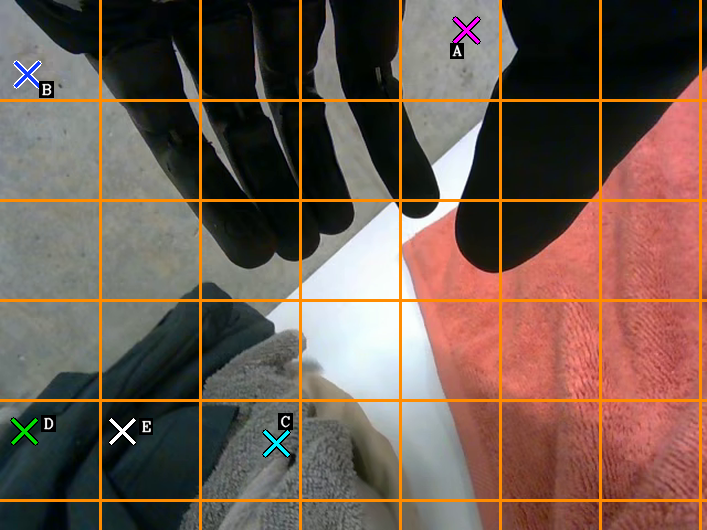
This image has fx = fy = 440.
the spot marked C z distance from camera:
230 millimetres
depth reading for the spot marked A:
655 millimetres
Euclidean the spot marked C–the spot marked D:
259 millimetres
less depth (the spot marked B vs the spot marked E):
the spot marked E
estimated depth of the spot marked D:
350 millimetres
